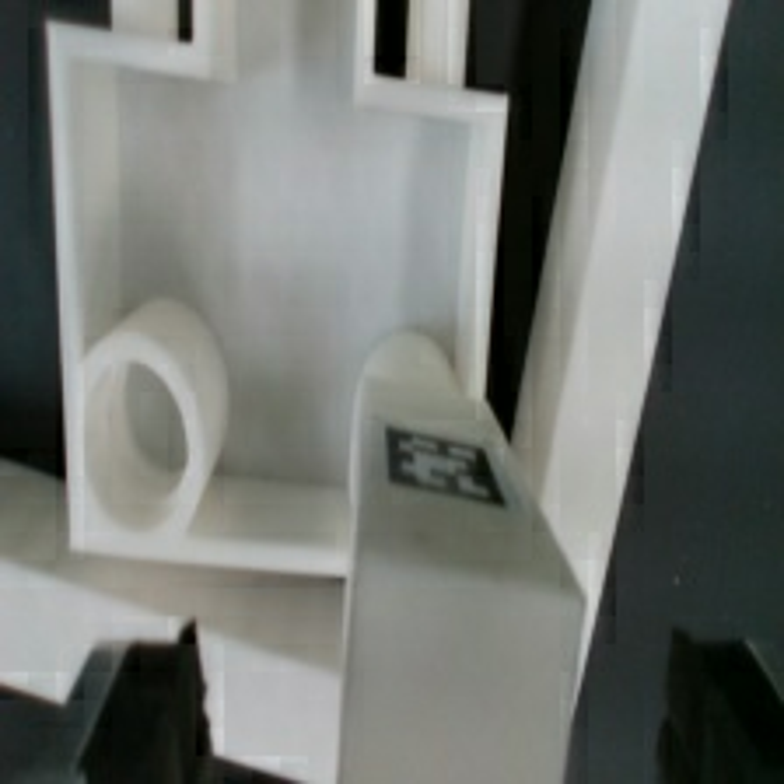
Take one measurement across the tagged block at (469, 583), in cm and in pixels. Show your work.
True size: about 2.9 cm
Edge pixels: (356, 577), (579, 590)
Size in the image = sqrt((579 - 356)^2 + (590 - 577)^2) = 223 px
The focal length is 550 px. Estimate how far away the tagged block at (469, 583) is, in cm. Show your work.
Depth = focal length * true size / size in the image = 550 * 2.9 / 223 = 7.2 cm
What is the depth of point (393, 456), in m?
0.097
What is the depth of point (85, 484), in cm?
13.4
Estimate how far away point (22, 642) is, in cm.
13.9
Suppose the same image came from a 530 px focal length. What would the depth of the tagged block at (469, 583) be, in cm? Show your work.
Depth = focal length * true size / size in the image = 530 * 2.9 / 223 = 6.9 cm
